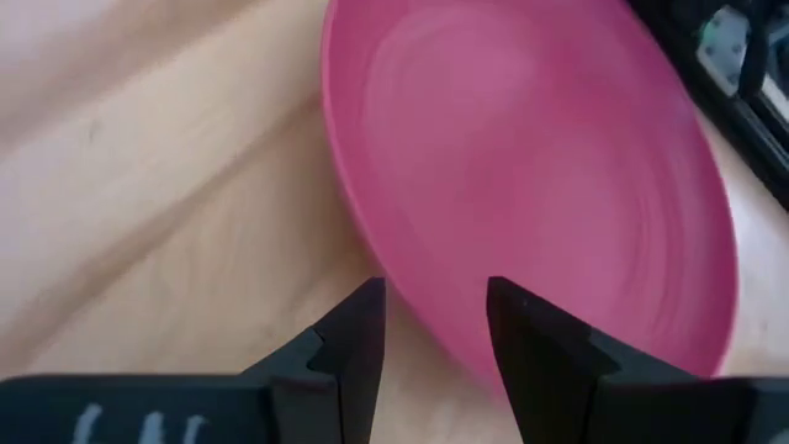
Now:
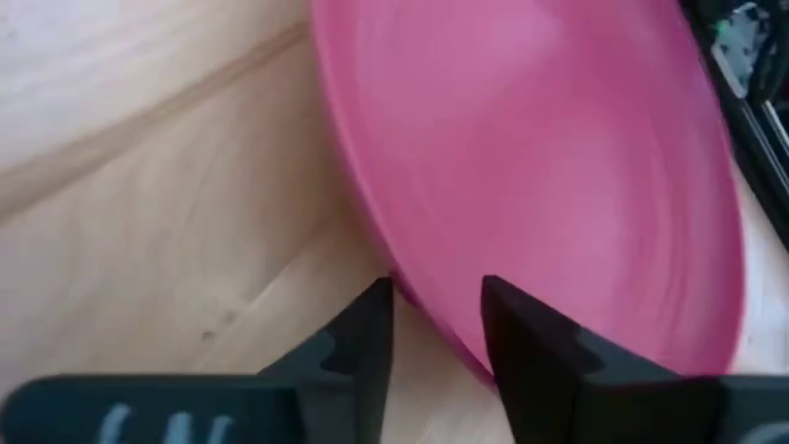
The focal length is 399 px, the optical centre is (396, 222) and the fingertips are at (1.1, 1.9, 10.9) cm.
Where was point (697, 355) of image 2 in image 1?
[689, 356]
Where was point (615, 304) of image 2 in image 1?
[616, 306]
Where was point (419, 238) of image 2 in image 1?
[414, 262]
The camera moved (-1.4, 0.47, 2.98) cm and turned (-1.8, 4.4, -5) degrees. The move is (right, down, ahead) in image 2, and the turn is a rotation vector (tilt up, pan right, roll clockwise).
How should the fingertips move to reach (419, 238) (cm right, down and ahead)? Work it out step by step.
Same point in image 1: (414, 262)
Lens distortion: small
Corrected for the turn = (414, 262) rotated by (1.8, -4.4, 5) degrees = (380, 249)
Disparity in x = 380 - 419 = -39 px
Pixels from centre = 380 - 396 = -16 px
Depth = (focal length * move right - pixels from centre * move ahead) / disparity = (399 * (-1.4) - (-16) * 2.98) / (-39) = (-558.6 - (-47.68)) / (-39) = -510.92 / (-39) = 13.1 cm
Right of the camera = (x - centre x) * depth / focal length = (419 - 396) * 13.1 / 399 = 0.8 cm
Down from the camera = (y - centre y) * depth / focal length = (238 - 222) * 13.1 / 399 = 0.5 cm
Offset = (right, down, depth) - fingertips = (0.8, 0.5, 13.1) - (1.1, 1.9, 10.9) = (-0.3, -1.4, 2.2) cm
Between the fingers? no
